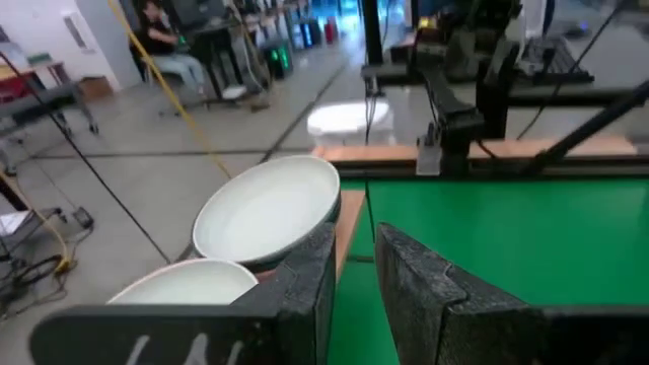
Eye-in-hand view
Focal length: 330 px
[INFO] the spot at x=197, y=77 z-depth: 4.02 m
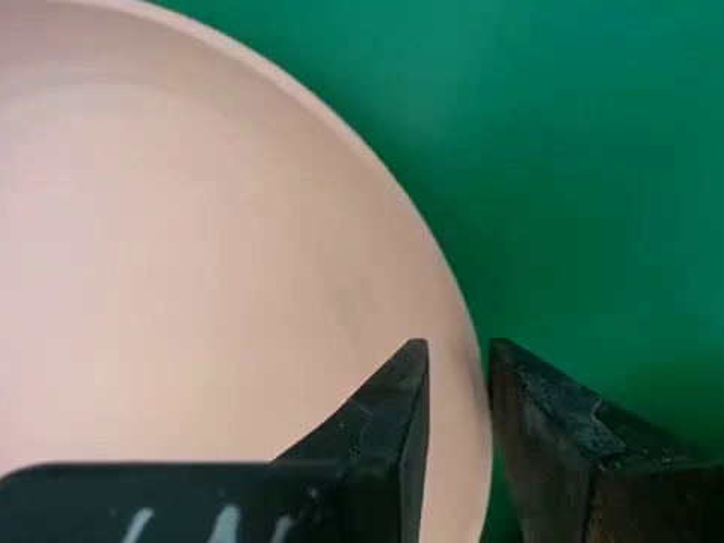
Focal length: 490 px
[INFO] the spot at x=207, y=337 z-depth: 0.16 m
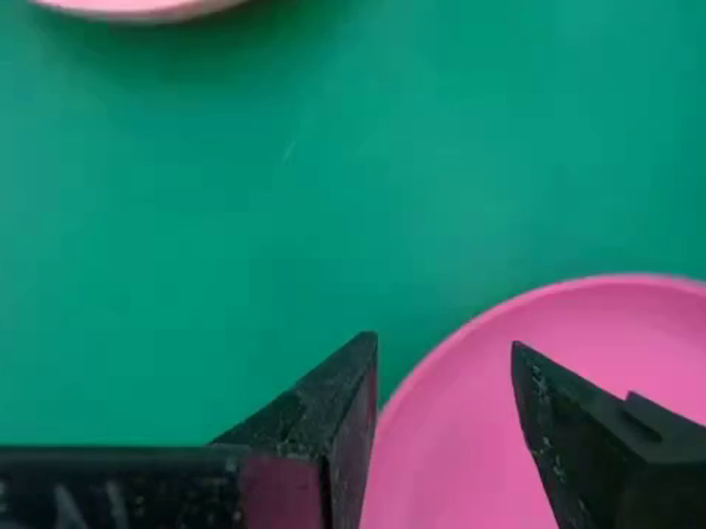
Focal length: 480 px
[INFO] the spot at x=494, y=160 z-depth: 0.19 m
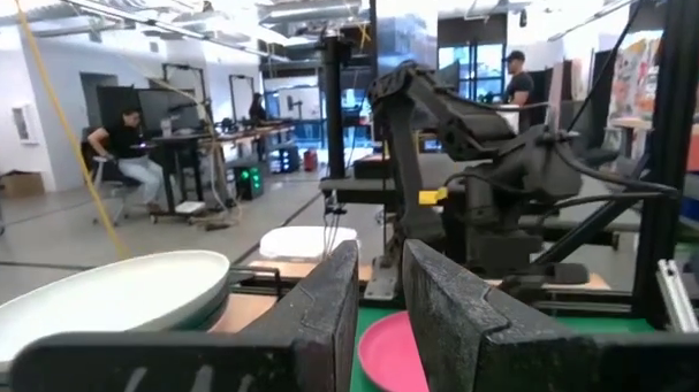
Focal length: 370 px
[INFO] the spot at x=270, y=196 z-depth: 4.70 m
